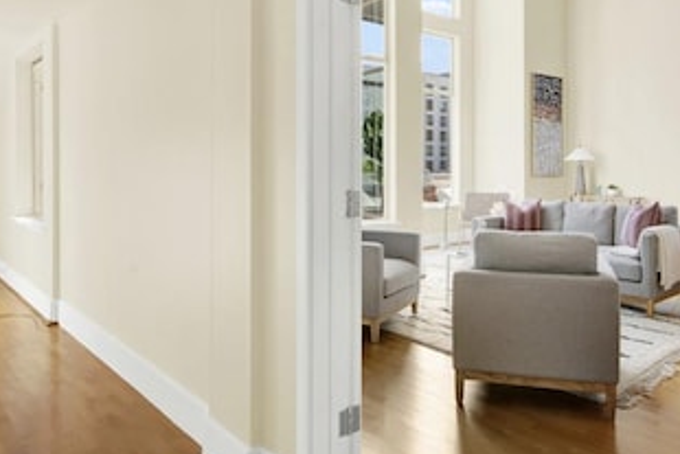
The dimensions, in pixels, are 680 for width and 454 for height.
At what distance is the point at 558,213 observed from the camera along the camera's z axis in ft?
18.2

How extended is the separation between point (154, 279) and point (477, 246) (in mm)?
1681

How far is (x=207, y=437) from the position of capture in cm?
260

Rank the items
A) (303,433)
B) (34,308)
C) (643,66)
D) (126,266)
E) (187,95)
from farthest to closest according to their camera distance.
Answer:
(643,66)
(34,308)
(126,266)
(187,95)
(303,433)

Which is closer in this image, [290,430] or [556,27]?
[290,430]

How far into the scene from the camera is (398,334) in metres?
4.15

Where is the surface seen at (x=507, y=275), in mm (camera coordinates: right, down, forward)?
(842, 230, 2827)

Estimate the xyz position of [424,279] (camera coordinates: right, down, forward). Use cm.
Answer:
(88, 51, 586)

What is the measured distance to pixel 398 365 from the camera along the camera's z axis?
3574 millimetres

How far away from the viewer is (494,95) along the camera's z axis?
27.4ft

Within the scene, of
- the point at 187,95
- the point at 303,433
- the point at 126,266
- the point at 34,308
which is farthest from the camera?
the point at 34,308

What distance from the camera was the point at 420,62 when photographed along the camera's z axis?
6642mm

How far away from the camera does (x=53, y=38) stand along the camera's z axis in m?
4.45

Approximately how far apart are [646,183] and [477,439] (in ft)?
20.1

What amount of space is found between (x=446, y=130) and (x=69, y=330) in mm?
5797

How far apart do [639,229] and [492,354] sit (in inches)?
98.4

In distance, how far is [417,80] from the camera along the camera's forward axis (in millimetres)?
6668

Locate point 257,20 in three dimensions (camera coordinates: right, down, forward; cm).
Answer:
(-30, -78, 213)

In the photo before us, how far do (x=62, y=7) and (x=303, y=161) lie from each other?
307cm

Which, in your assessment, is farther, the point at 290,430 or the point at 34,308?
the point at 34,308

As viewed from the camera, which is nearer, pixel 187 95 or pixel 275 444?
pixel 275 444

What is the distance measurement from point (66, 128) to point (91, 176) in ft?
2.01

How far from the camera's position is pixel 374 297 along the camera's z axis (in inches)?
154
